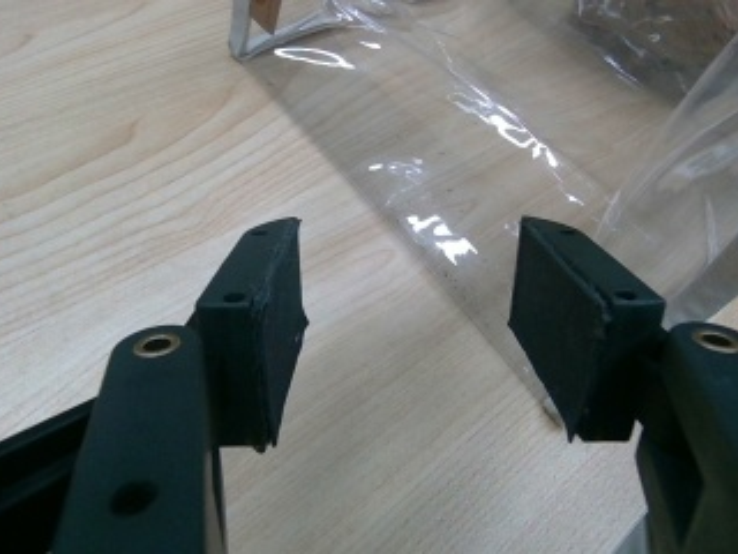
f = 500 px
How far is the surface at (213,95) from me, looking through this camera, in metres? Approx. 0.256 m.
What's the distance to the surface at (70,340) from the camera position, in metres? Approx. 0.177 m.
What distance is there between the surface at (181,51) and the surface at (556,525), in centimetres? Approx. 28.6 cm.
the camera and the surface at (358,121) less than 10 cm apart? No.
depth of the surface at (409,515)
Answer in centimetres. Approx. 15.2 cm.
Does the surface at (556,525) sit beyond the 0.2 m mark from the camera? No.
